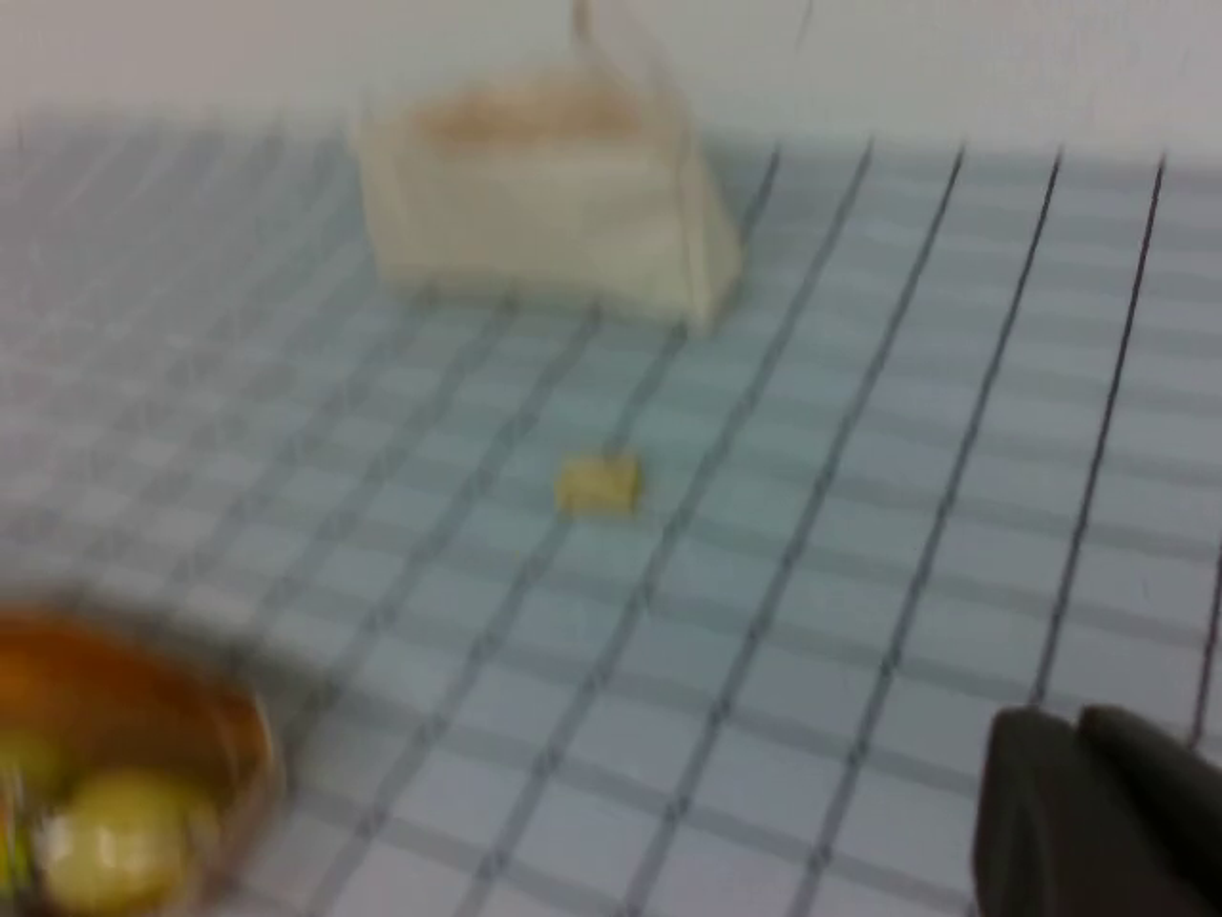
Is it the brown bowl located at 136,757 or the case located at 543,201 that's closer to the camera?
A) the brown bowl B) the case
A
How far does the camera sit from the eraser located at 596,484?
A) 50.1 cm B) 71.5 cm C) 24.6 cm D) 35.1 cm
A
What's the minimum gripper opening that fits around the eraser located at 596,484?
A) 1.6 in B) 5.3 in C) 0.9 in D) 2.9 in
A
